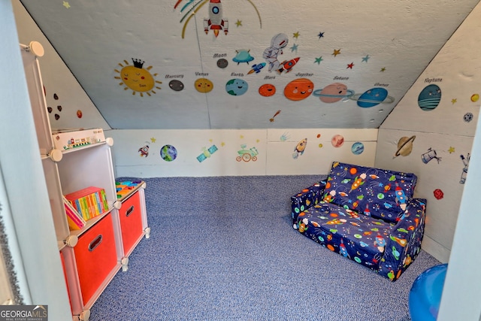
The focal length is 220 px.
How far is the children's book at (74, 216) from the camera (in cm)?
128.7
